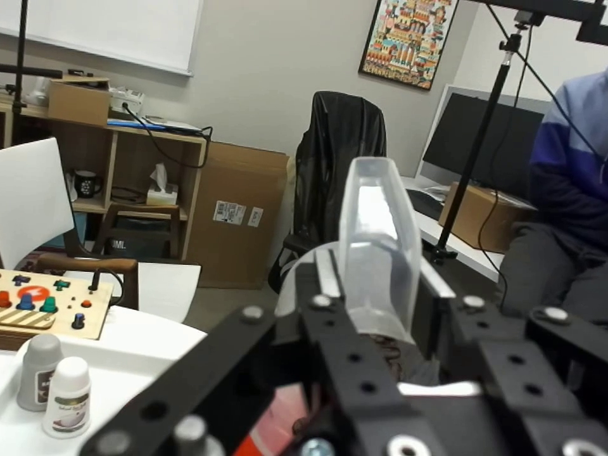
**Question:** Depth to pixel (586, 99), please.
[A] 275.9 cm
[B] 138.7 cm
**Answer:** B

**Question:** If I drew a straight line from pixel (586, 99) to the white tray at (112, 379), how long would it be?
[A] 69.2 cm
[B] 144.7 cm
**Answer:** B

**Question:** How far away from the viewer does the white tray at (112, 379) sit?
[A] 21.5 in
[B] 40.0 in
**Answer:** A

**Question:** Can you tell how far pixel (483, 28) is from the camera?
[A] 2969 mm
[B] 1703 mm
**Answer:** A

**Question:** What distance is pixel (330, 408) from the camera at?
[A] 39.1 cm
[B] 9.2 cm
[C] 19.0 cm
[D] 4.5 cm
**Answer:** B

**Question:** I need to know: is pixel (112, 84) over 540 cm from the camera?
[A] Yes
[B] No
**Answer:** B

